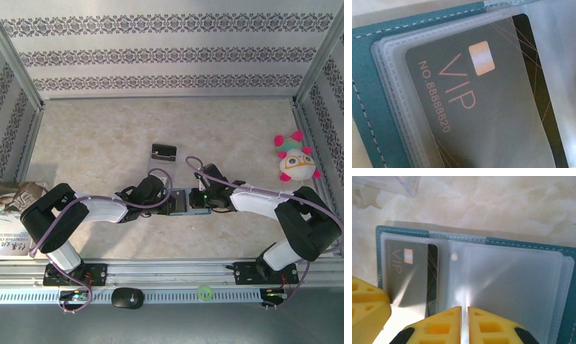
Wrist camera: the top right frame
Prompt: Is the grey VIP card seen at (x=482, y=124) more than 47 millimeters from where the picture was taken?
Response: Yep.

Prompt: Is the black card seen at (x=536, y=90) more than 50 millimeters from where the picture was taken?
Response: Yep.

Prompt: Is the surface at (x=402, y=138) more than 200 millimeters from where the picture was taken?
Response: Nope.

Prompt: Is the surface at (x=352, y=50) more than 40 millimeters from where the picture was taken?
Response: Yep.

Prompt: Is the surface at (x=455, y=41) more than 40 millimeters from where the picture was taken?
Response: Yep.

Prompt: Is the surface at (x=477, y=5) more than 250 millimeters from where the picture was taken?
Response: Nope.

